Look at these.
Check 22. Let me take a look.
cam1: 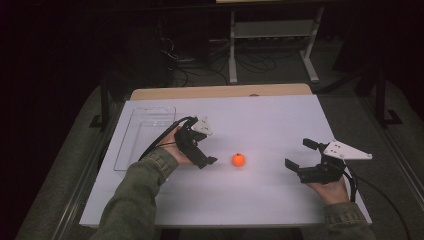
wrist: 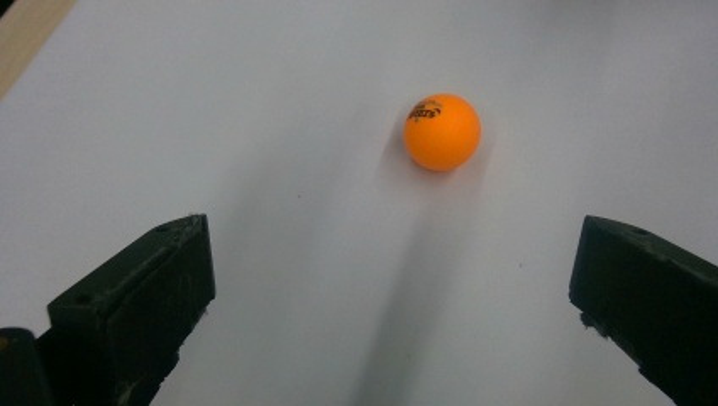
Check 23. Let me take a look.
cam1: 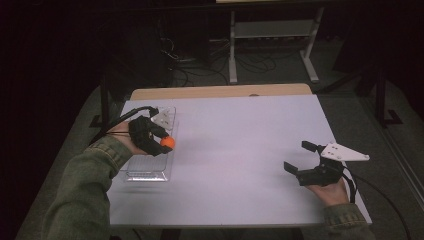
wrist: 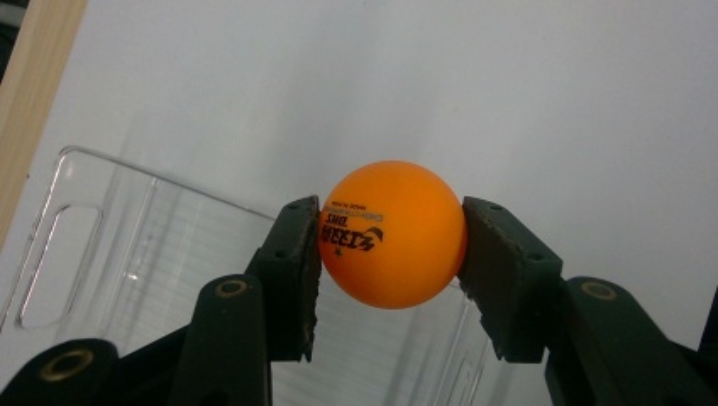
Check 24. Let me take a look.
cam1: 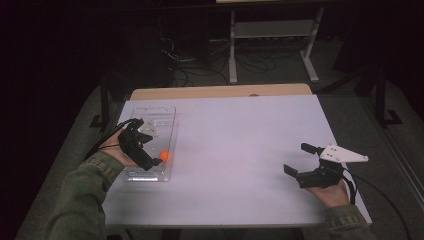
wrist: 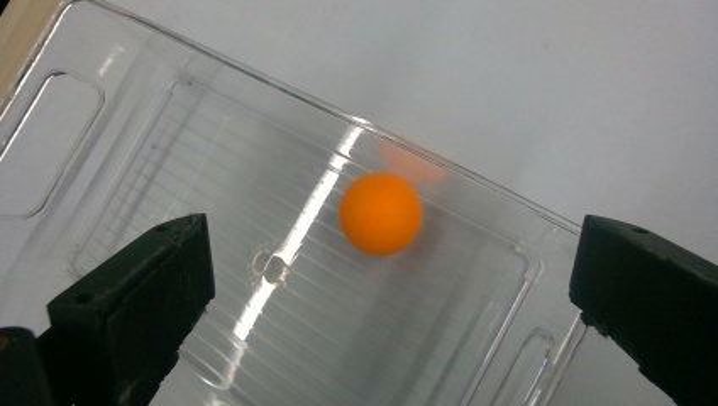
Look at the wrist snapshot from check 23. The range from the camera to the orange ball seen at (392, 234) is 2.9in.
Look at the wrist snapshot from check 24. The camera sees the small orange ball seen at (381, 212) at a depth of 6.6in.
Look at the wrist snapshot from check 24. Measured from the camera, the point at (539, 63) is 8.0in away.
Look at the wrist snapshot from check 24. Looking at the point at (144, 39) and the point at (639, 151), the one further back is the point at (144, 39).
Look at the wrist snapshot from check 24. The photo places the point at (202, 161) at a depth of 9.3in.
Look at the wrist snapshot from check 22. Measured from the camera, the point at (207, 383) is 7.5in away.
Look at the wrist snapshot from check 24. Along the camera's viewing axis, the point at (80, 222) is 9.9in out.
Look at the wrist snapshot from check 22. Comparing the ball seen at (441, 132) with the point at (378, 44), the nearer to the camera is the ball seen at (441, 132).
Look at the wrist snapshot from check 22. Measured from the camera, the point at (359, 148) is 8.8in away.
